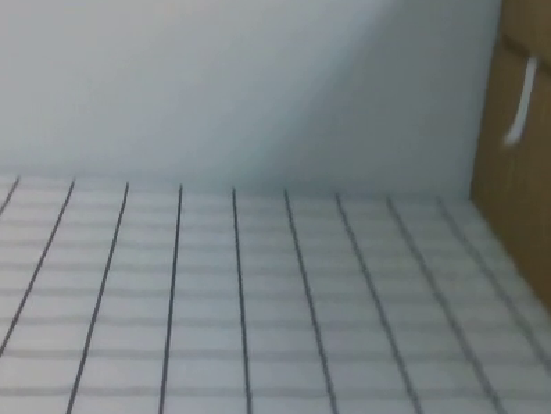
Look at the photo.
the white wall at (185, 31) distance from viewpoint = 73.9 cm
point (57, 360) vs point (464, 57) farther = Point (464, 57)
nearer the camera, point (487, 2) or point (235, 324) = Point (235, 324)
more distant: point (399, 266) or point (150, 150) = Point (150, 150)
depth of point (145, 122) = 77.4 cm
